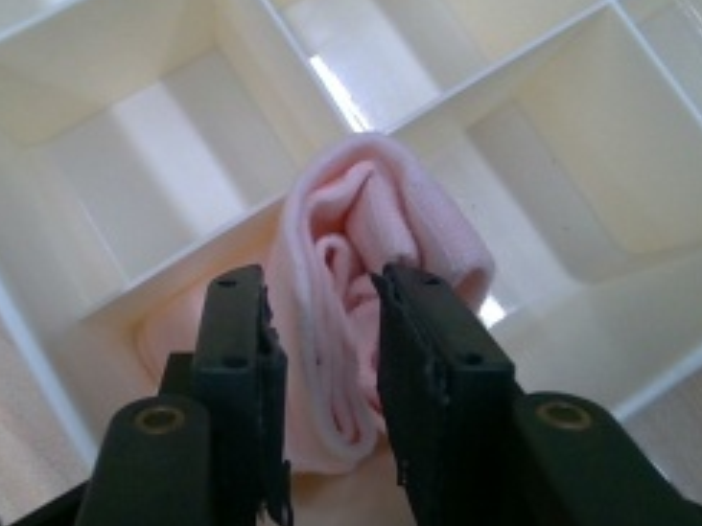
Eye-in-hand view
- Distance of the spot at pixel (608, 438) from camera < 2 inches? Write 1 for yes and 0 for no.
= 0
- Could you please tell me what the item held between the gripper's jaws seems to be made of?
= It seems to be made of soft fabric.
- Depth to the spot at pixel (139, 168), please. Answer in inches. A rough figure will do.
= 6
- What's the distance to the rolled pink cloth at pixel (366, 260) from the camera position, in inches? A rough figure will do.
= 4
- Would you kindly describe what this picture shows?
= The picture shows a black two-jaw gripper around a folded pink fabric item, with a pale tray divided into compartments below it.
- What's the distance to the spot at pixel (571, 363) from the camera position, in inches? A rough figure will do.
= 7
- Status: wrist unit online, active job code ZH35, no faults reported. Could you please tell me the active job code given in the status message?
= The active job code is ZH35.
